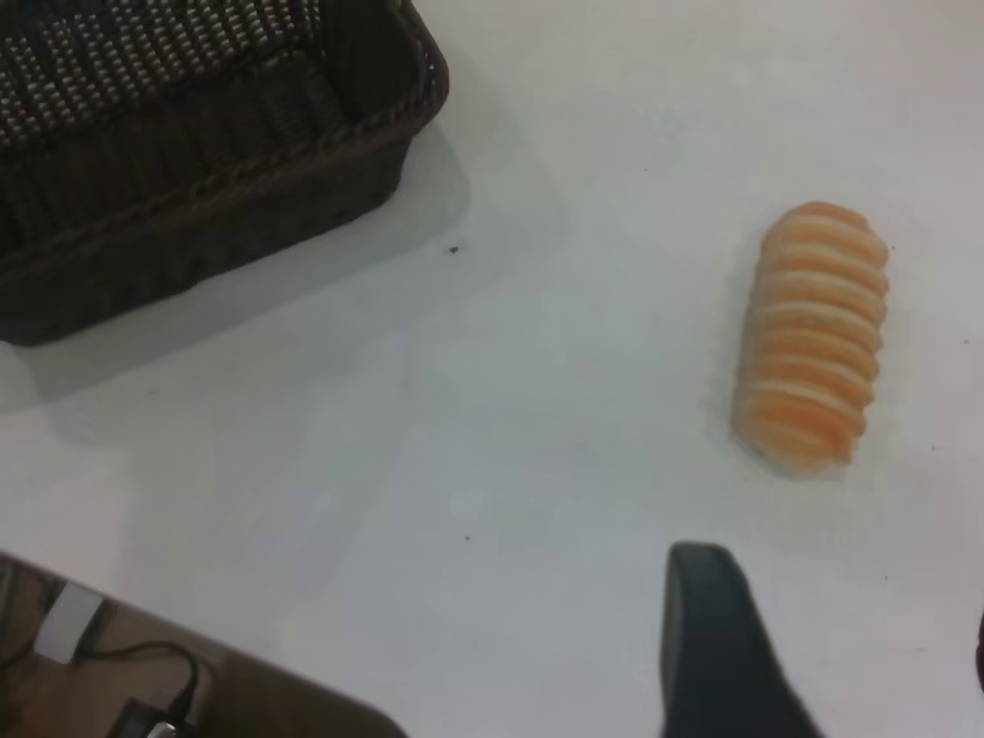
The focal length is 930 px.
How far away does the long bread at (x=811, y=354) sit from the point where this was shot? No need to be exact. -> Roughly 44 cm
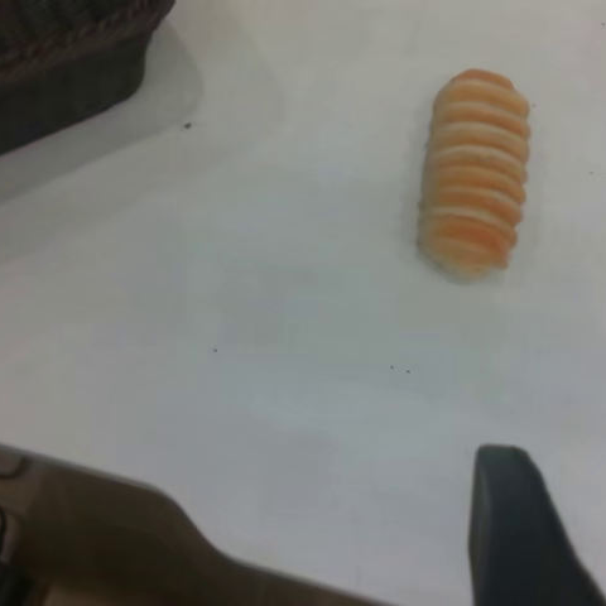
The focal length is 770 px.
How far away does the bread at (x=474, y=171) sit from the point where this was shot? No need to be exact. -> Roughly 46 cm
